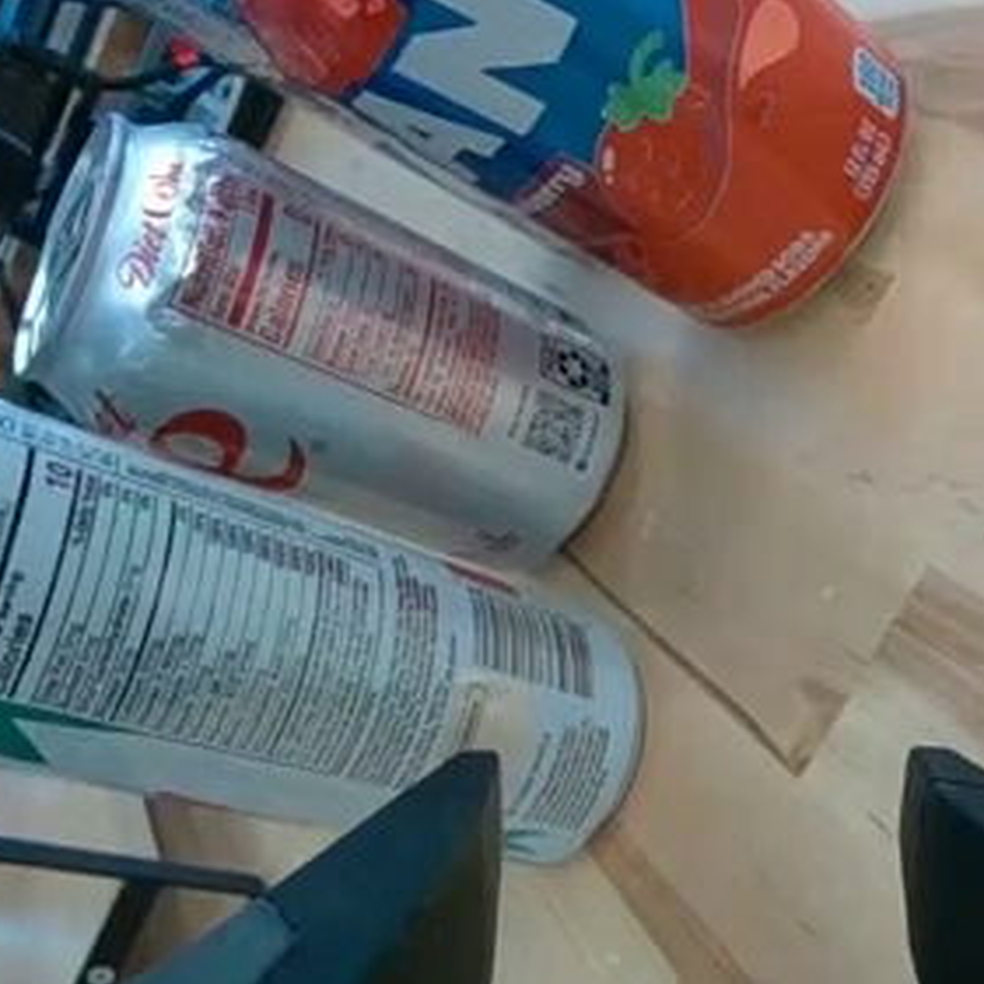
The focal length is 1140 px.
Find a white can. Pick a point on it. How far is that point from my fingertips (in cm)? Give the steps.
Where the fingertips would meet: at (724, 823), depth ~ 10.9 cm
White can: at (15, 600), depth ~ 16.5 cm
Ahead = object depth - fingertip depth = 16.5 - 10.9 = 5.6 cm
Right of the fingertips ~ -9.8 cm
Down from the fingertips ~ -2.3 cm
Straight-line distance = sqrt(ahead**2 + right**2 + down**2) = sqrt(5.6**2 + (-9.8)**2 + (-2.3)**2) = 11.5 cm
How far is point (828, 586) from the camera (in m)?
0.215
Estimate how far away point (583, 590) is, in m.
0.276
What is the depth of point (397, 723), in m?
0.204
